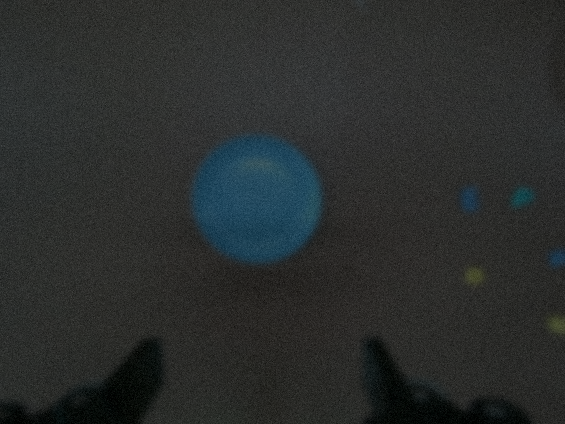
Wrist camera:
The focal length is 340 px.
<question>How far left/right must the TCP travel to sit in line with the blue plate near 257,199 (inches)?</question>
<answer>left by 1.4 in</answer>
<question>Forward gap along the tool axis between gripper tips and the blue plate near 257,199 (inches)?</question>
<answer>around 15.1 in</answer>
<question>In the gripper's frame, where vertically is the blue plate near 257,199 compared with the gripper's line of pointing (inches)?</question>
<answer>up by 2.2 in</answer>
